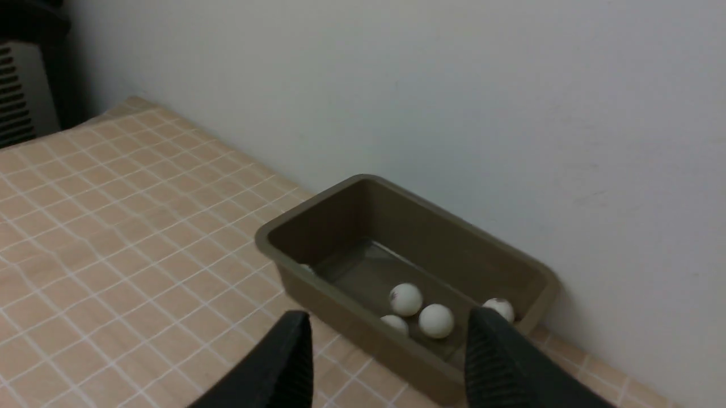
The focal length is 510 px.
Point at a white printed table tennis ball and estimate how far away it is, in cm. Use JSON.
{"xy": [406, 299], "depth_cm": 61.2}
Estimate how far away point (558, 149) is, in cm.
55.4
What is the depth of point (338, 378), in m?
0.548
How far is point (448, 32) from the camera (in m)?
0.569
